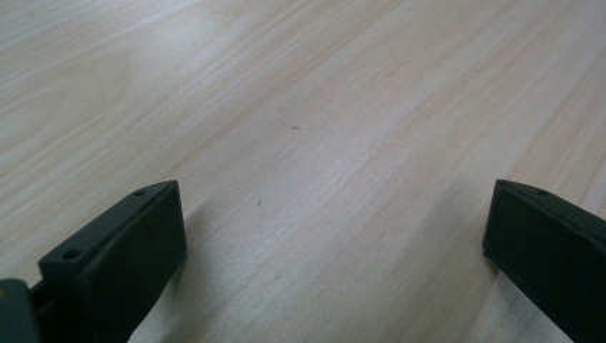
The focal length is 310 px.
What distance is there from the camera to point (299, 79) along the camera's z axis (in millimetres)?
130

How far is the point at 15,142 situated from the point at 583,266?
17.3cm

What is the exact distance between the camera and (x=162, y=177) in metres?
0.109

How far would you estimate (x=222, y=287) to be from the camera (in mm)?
93

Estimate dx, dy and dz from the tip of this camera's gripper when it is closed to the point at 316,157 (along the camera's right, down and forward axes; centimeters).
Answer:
(-0.5, -1.2, 0.0)

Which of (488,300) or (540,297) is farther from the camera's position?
(488,300)

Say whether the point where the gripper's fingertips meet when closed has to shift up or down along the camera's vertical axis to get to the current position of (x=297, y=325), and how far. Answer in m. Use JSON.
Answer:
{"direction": "down", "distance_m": 0.037}

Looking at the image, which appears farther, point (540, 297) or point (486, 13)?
point (486, 13)

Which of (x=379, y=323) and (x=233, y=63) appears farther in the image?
(x=233, y=63)

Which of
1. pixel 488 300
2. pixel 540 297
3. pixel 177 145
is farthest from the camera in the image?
pixel 177 145

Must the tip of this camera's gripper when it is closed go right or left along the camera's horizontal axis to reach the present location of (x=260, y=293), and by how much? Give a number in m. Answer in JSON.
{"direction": "left", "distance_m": 0.022}

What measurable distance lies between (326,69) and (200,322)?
0.106 metres

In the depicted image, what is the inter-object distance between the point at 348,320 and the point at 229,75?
10.3 cm

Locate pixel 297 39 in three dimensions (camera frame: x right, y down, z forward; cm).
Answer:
(-0.2, -6.0, 14.1)

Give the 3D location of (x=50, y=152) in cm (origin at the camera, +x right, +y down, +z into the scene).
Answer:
(-9.2, -0.7, 11.2)

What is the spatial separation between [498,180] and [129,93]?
13.4 centimetres

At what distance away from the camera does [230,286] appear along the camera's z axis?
0.094 m

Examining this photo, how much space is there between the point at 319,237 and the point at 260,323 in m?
0.031

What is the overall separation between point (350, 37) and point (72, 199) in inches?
5.07

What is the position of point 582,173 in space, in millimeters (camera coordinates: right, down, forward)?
(103, 1, 113)

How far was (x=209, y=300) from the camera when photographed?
0.092 metres

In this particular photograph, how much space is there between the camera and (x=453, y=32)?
14.5 centimetres

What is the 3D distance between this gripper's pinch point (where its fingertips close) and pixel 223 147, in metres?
0.042

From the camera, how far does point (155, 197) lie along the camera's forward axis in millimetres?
73

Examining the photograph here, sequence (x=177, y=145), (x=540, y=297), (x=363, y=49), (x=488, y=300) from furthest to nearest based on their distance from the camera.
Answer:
1. (x=363, y=49)
2. (x=177, y=145)
3. (x=488, y=300)
4. (x=540, y=297)

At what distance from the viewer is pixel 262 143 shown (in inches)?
4.54

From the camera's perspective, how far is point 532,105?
0.416ft
